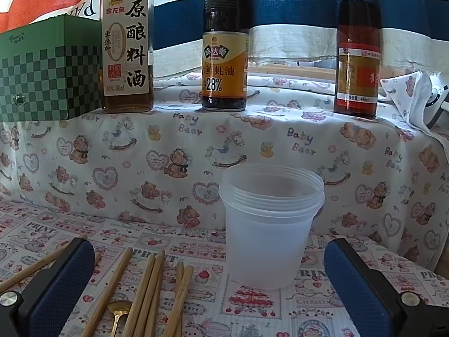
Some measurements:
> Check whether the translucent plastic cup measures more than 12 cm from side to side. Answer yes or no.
No
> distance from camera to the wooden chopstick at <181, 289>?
~23.7 cm
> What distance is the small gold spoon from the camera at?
~20.9 cm
